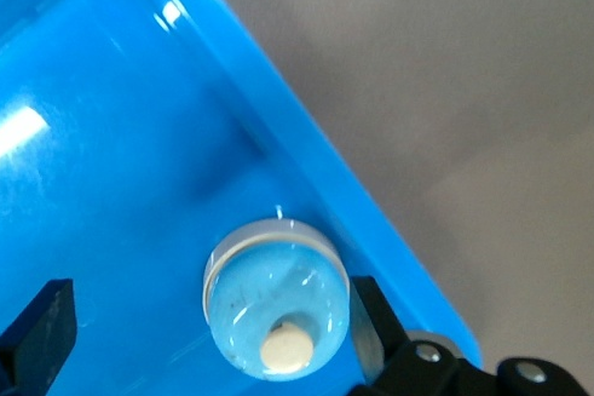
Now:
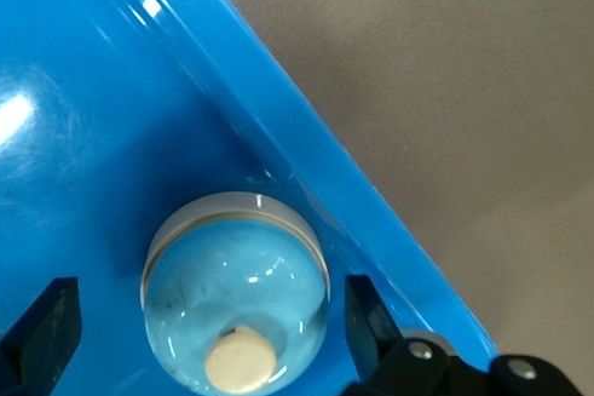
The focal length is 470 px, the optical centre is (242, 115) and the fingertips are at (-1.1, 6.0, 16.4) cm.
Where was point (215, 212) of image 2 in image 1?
[262, 236]
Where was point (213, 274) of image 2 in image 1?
[264, 283]
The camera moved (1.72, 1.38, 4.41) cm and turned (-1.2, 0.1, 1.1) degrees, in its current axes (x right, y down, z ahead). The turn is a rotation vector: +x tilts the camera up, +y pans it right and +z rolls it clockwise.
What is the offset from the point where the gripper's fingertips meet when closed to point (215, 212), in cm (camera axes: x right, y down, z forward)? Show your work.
In image 1: (262, 236)
Lens distortion: small
Without the rotation = (262, 236) rotated by (1.2, -0.1, -1.1) degrees = (263, 225)
Disparity in x = 263 - 215 = 48 px
Pixels from centre = 263 - 242 = 21 px
Depth = (focal length * move right - pixels from centre * move ahead) / disparity = (470 * 1.72 - 21 * 4.41) / 48 = (808.4 - 92.61) / 48 = 715.79 / 48 = 14.9 cm
Right of the camera = (x - centre x) * depth / focal length = (215 - 242) * 14.9 / 470 = -0.9 cm
Down from the camera = (y - centre y) * depth / focal length = (212 - 115) * 14.9 / 470 = 3.1 cm
From the fingertips = (right, down, depth) - fingertips = (-0.9, 3.1, 14.9) - (-1.1, 6.0, 16.4) = (0.2, -2.9, -1.5) cm
Is that point where the fingertips would close? no
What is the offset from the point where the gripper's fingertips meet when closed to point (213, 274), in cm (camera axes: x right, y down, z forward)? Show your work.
In image 1: (264, 283)
Lens distortion: small
Without the rotation = (264, 283) rotated by (1.2, -0.1, -1.1) degrees = (266, 272)
Disparity in x = 266 - 213 = 53 px
Pixels from centre = 266 - 242 = 24 px
Depth = (focal length * move right - pixels from centre * move ahead) / disparity = (470 * 1.72 - 24 * 4.41) / 53 = (808.4 - 105.84) / 53 = 702.56 / 53 = 13.3 cm
Right of the camera = (x - centre x) * depth / focal length = (213 - 242) * 13.3 / 470 = -0.8 cm
Down from the camera = (y - centre y) * depth / focal length = (274 - 115) * 13.3 / 470 = 4.5 cm
From the fingertips = (right, down, depth) - fingertips = (-0.8, 4.5, 13.3) - (-1.1, 6.0, 16.4) = (0.3, -1.5, -3.1) cm
Is that point where the fingertips would close? no
